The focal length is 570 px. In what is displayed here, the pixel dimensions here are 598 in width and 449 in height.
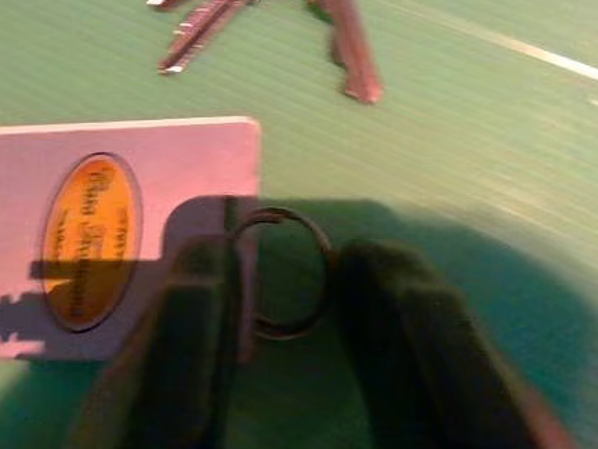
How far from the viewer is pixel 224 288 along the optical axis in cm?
8.1

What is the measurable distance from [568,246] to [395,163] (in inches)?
1.37

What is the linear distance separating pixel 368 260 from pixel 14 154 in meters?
0.08

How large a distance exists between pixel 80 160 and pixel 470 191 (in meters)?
0.08

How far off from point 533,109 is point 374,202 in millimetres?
37

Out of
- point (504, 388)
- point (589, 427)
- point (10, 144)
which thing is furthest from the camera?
point (10, 144)

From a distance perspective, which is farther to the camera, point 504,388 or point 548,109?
point 548,109

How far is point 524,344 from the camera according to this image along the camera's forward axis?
103 mm

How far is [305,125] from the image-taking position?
0.385ft

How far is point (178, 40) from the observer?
0.402 feet

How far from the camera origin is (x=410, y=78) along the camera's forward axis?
0.12m

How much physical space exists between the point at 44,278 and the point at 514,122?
9.9 centimetres

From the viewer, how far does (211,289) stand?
7.8cm

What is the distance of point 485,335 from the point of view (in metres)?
0.08

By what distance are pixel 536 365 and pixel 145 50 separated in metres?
0.10

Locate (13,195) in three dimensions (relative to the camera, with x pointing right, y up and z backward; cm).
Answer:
(-6.1, 0.6, -11.6)

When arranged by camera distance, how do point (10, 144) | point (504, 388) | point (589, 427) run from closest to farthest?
1. point (504, 388)
2. point (589, 427)
3. point (10, 144)

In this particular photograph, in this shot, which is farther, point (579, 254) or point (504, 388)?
point (579, 254)

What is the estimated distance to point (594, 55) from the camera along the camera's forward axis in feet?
0.39

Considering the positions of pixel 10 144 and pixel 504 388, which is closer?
pixel 504 388

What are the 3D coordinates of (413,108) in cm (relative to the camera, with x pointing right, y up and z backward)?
(2.3, 2.4, -11.7)

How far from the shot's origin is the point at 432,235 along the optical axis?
0.359 feet

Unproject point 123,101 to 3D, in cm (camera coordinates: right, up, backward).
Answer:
(-3.9, 2.7, -12.2)
